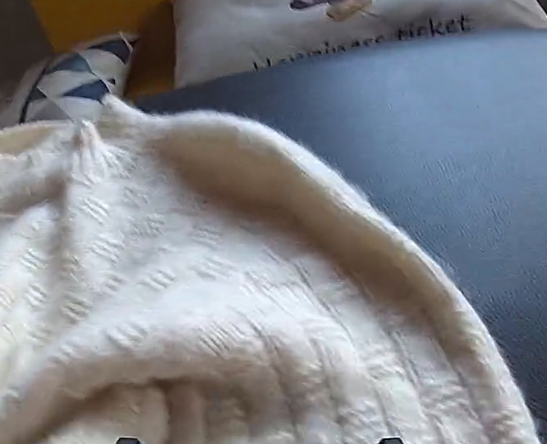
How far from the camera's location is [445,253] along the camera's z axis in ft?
0.690

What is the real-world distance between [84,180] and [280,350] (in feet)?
0.626

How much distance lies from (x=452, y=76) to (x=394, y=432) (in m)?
0.229

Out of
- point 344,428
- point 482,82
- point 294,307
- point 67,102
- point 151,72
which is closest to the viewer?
point 344,428

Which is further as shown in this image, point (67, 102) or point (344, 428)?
point (67, 102)

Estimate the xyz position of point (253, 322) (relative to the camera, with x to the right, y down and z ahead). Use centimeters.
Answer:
(-0.8, 3.7, 18.7)

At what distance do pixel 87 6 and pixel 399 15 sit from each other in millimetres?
552

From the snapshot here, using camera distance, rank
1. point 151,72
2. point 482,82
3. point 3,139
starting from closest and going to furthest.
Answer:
1. point 482,82
2. point 3,139
3. point 151,72

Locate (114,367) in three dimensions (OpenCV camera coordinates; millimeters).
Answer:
(-60, 53, 178)

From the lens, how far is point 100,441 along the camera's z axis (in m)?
0.170

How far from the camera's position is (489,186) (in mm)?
229

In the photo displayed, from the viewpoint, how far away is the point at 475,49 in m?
0.316

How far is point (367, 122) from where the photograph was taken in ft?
0.941

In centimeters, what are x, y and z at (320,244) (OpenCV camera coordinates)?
(2.1, 1.0, 22.3)

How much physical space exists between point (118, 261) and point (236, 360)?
0.346ft

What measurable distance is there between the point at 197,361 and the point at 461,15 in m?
0.545

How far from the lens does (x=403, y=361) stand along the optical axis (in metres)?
0.174

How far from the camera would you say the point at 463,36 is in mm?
334

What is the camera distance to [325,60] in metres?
0.353

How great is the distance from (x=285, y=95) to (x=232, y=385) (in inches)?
8.29

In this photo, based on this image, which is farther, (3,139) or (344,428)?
(3,139)

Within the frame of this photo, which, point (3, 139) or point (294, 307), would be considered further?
point (3, 139)

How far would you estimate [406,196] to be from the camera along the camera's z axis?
0.239 meters
